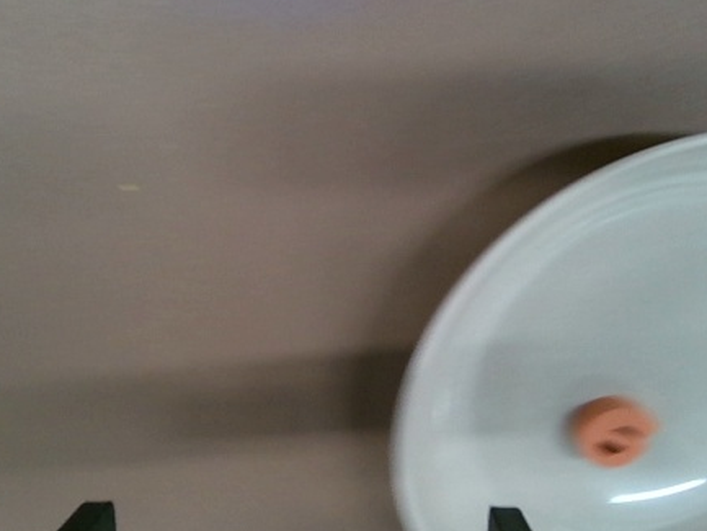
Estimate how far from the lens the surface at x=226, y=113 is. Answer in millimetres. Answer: The depth is 186 mm.
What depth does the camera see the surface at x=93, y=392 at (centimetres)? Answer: The surface at x=93, y=392 sits about 21.3 cm away.
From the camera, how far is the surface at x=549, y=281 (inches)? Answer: Looks like 7.9 in.
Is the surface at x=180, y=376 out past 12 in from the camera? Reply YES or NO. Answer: NO.
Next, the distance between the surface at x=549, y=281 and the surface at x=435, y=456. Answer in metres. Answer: I'd say 0.070 m.
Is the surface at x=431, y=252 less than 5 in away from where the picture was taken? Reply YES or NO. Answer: NO.
